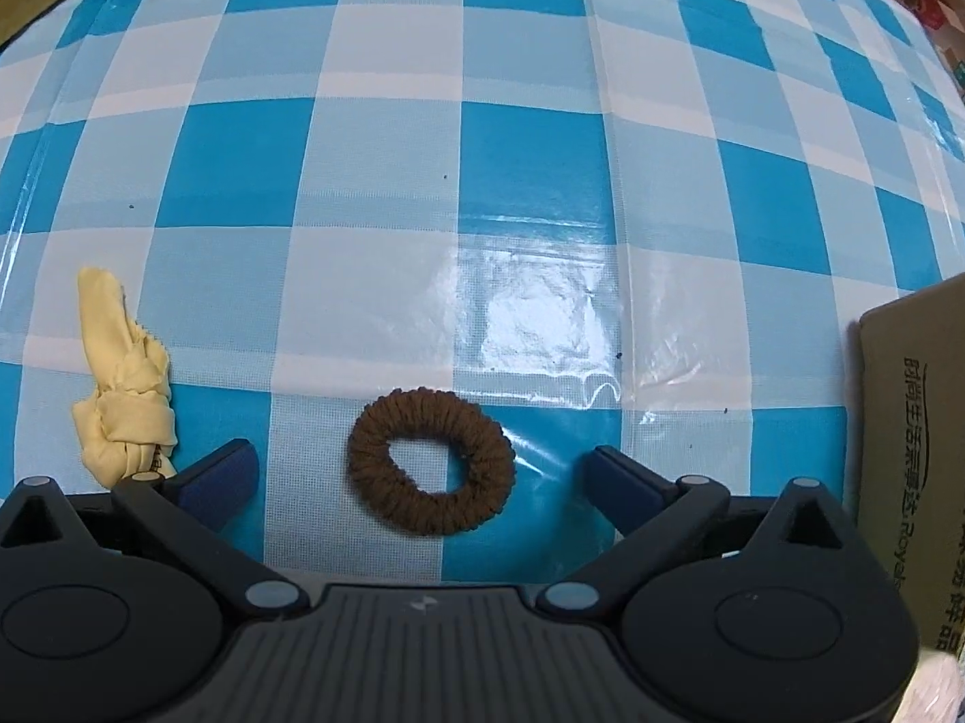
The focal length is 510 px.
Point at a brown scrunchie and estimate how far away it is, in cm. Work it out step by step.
Location: (424, 411)
Edge pixels: (354, 424), (505, 500)
Size in the image = sqrt((505 - 354)^2 + (500 - 424)^2) = 169 px
Physical size ≈ 4.9 cm
Distance from the camera = focal length * physical size / size in the image = 510 * 4.9 / 169 = 14.8 cm
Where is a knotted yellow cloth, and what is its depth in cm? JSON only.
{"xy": [125, 424], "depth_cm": 13.1}
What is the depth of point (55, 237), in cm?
16.7
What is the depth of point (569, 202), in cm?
17.1
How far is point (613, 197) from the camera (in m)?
0.172
